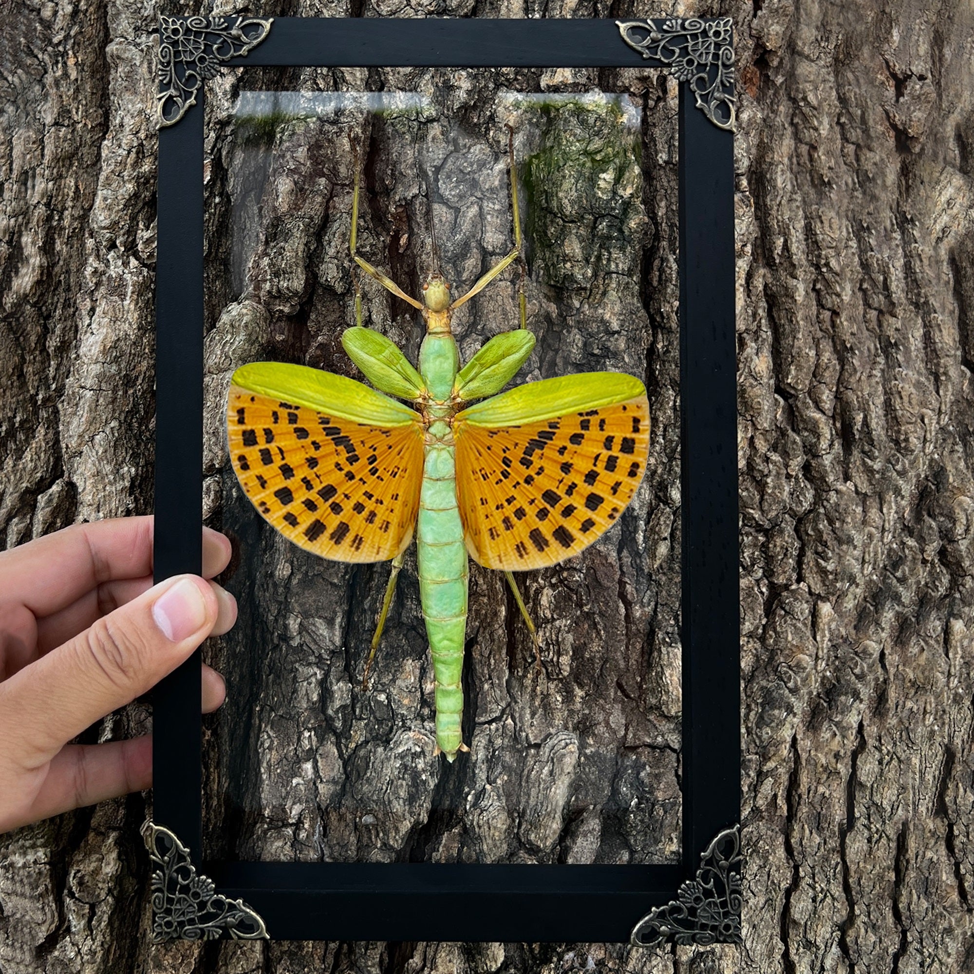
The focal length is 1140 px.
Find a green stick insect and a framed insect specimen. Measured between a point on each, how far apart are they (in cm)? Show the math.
Green stick insect: at (436, 458), depth ~ 32.5 cm
Framed insect specimen: at (445, 480), depth ~ 32.5 cm
Difference across the image ~ 0.7 cm
Depth difference = 32.5 - 32.5 = 0.0 cm
Distance = sqrt(difference across the image**2 + depth difference**2) = sqrt(0.7**2 + 0.0**2) = 0.7 cm
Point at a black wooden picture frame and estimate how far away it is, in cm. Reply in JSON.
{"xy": [703, 521], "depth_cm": 31.8}
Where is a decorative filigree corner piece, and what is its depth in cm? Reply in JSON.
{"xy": [191, 897], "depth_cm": 31.5}
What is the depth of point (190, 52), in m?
0.322
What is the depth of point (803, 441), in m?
0.356
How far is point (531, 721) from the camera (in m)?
0.326
